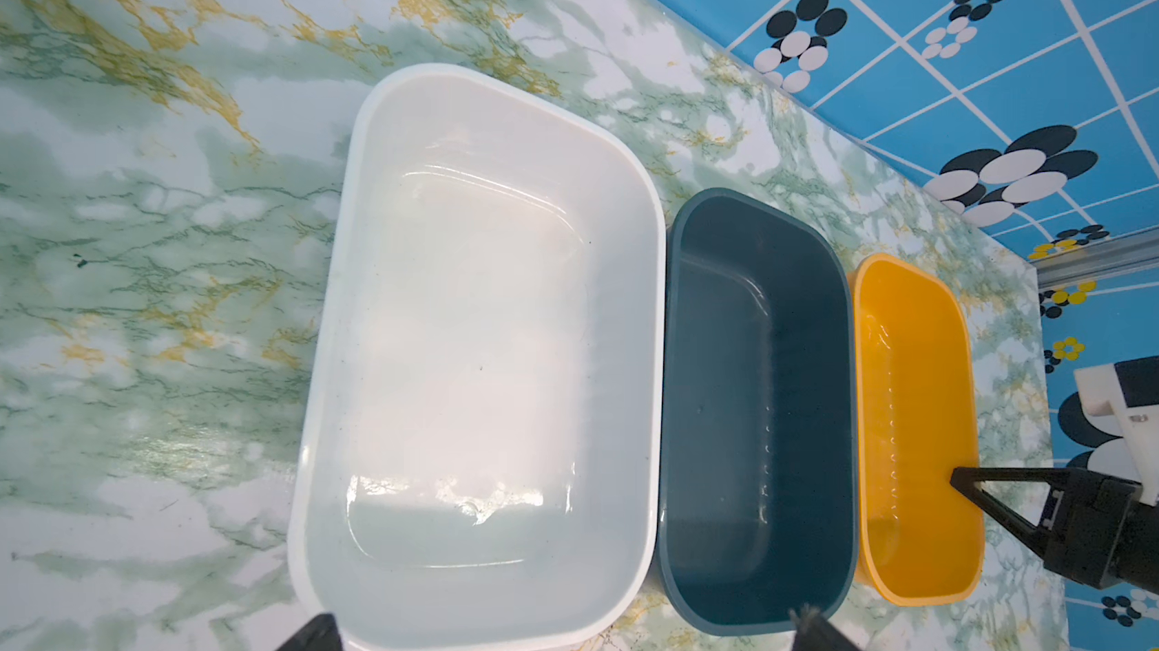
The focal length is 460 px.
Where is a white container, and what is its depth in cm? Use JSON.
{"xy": [474, 524], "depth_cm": 25.6}
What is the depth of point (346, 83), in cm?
25.6
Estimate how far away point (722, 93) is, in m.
0.398
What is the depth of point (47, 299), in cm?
19.2
